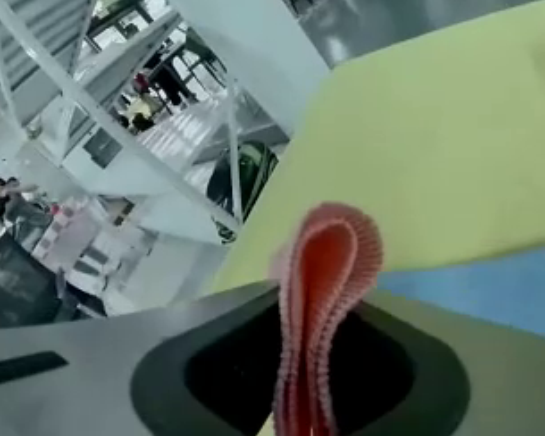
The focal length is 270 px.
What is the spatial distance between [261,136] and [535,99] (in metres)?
1.339

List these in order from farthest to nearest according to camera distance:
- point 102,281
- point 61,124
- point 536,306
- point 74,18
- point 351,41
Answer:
point 102,281 > point 351,41 > point 74,18 > point 61,124 > point 536,306

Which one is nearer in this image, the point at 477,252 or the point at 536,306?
the point at 536,306

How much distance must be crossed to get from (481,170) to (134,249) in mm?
2807

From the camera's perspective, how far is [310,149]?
0.369 metres

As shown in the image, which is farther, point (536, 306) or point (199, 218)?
point (199, 218)

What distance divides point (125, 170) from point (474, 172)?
1.801m

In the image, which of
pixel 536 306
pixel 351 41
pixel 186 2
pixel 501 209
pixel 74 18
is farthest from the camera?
pixel 351 41

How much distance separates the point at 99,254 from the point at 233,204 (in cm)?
220.5

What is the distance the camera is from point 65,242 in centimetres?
194.9

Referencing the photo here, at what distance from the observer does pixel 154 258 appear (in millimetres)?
2217

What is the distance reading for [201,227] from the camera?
158.4cm

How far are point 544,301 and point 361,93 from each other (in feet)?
1.125

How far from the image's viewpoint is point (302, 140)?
396mm

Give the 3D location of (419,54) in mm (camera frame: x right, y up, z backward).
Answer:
(215, 233, -312)

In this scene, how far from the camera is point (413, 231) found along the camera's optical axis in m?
0.210

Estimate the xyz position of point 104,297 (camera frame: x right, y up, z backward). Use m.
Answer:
(-1.612, -0.819, -2.515)

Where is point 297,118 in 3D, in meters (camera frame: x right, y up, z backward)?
(0.094, 0.385, -1.005)

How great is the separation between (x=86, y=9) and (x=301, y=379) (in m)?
1.788

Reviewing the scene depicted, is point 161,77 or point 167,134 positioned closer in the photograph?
point 167,134

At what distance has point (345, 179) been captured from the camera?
0.964ft

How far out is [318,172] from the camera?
330mm

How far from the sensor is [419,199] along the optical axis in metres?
0.220
